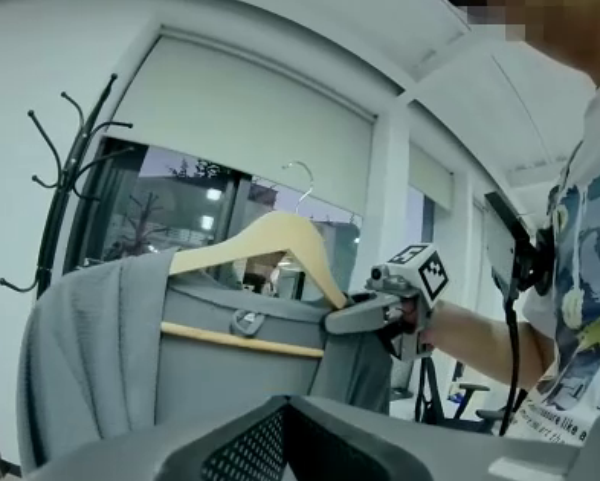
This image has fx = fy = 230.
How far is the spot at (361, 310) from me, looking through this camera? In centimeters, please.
That's 26.5 cm.
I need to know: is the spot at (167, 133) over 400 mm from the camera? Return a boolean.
true
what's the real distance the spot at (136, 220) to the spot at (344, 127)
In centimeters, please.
It's about 135.8 cm.
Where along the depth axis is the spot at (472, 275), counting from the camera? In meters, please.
2.038 m or so.
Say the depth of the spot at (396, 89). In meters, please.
Somewhere near 1.518 m.
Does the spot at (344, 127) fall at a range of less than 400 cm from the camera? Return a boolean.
true
